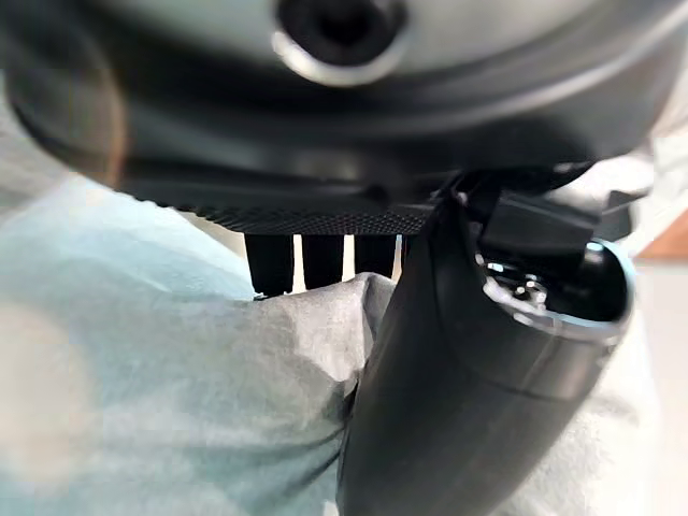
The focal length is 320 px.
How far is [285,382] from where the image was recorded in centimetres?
8.8

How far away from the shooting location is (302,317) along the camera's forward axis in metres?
0.096

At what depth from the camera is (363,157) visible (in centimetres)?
4.9

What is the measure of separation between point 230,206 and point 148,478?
8.3cm

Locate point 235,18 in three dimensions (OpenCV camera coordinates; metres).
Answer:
(-0.014, -0.029, 0.038)

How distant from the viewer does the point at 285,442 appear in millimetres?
86

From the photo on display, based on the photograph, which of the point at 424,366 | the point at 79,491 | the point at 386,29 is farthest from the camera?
the point at 79,491

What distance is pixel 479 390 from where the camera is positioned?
57mm

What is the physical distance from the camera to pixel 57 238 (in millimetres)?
131

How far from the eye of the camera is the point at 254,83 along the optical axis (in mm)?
43

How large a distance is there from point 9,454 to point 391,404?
4.34 inches

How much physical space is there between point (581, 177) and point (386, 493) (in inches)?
3.14

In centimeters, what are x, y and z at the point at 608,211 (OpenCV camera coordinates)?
(5.1, -1.2, 6.7)

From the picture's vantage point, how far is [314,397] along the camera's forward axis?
3.45 inches

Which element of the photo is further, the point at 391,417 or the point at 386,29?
the point at 391,417

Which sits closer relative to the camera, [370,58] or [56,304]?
[370,58]

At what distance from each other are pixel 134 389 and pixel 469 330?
100 millimetres
